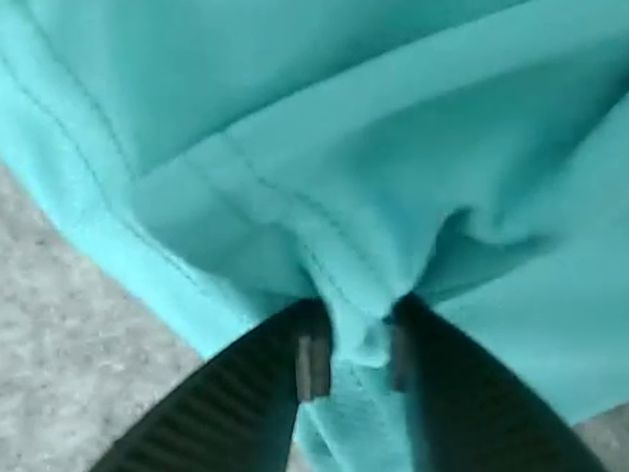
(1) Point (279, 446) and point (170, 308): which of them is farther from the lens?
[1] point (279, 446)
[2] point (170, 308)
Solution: 2
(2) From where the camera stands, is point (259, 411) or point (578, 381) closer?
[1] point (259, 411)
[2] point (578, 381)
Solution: 1
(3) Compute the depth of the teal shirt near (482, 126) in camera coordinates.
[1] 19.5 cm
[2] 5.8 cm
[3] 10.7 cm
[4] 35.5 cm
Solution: 3
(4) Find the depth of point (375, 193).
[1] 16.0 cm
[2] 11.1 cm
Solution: 2
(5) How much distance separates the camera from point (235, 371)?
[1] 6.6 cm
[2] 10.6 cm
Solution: 2
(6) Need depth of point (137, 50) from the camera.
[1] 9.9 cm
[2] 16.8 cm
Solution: 1
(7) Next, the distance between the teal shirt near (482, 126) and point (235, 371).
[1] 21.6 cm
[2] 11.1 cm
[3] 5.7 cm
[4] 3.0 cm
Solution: 3
